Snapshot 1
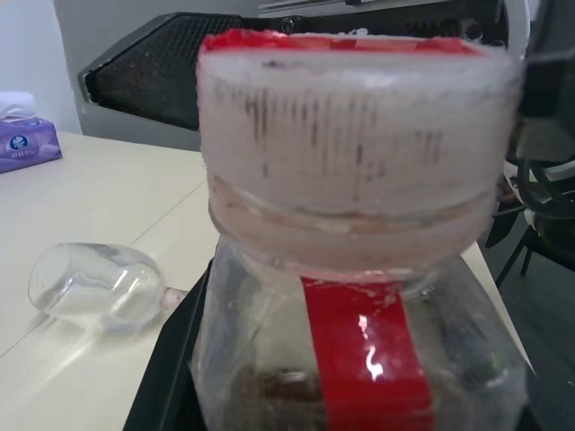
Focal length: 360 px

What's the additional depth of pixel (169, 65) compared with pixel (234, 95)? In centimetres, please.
2.3 centimetres.
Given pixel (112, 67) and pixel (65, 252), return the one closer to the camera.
Pixel (112, 67).
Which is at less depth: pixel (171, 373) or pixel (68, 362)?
Pixel (171, 373).
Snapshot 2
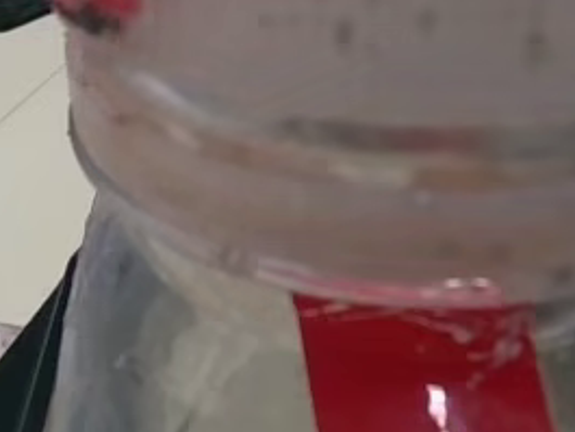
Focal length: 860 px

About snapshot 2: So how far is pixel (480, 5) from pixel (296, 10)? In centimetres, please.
1.4 centimetres.
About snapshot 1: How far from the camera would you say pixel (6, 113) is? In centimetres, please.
52.5 centimetres.
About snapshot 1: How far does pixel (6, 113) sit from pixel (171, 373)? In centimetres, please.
64.2 centimetres.
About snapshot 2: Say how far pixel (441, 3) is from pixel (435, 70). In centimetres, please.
0.5 centimetres.
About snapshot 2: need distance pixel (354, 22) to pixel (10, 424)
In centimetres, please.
4.1 centimetres.
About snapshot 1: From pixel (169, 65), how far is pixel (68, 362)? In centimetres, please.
23.9 centimetres.
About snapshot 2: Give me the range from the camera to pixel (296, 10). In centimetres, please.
6.7 centimetres.
